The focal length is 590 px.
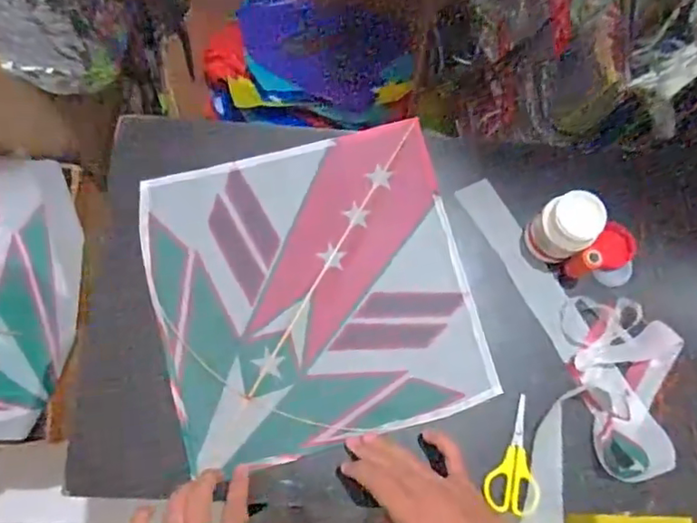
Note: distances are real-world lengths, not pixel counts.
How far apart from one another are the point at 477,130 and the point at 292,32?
1.558 ft

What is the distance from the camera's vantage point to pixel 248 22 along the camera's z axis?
1.338 m

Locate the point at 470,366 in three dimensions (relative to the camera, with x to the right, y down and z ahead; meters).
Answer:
(0.128, 0.110, 0.619)

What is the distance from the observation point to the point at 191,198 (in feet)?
2.094

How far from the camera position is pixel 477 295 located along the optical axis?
636mm

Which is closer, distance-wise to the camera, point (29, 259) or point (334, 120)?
point (29, 259)

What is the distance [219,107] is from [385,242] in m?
0.829

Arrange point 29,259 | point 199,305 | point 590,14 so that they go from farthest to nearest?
1. point 29,259
2. point 590,14
3. point 199,305

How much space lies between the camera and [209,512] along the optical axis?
20.93 inches

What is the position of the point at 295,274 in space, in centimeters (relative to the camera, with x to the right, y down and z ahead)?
(-5.6, 1.4, 63.2)

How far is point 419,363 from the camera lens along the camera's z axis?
621 millimetres

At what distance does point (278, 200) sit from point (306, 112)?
765mm

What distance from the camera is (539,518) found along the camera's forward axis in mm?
572

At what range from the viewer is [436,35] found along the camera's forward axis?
4.221 ft

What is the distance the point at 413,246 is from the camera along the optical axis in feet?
2.124

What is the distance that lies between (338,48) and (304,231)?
0.832 metres

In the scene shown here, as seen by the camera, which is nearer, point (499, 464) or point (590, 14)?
point (499, 464)

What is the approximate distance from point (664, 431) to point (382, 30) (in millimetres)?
1032

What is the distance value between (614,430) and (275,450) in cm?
34.0

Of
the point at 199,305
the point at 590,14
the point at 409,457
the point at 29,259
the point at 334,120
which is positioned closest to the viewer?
the point at 409,457

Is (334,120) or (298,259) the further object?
(334,120)

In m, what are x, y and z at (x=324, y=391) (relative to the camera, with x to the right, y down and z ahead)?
(-0.025, 0.132, 0.604)

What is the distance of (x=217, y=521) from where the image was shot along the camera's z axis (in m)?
0.530
